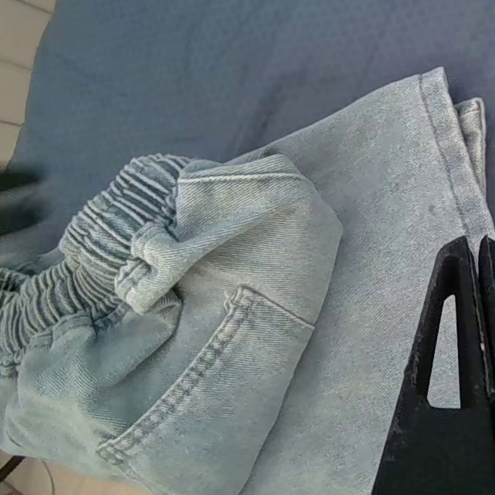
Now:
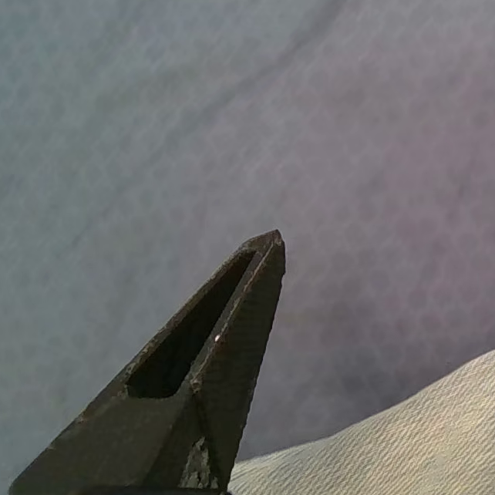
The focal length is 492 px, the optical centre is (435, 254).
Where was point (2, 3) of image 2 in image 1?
out of view
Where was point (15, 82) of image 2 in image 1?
out of view
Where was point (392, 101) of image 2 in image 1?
out of view
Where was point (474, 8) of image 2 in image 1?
out of view
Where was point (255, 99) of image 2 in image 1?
out of view
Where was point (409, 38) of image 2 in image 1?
out of view
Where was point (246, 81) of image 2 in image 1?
out of view
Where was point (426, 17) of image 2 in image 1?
out of view
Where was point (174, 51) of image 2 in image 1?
out of view
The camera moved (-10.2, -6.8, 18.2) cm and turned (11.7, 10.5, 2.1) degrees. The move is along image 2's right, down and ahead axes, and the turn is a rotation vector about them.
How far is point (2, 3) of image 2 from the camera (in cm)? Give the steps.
In image 1: out of view, so can't triangulate
Depth ≈ 18.4 cm
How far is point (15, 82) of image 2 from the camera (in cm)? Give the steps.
In image 1: out of view, so can't triangulate
Depth ≈ 17.6 cm
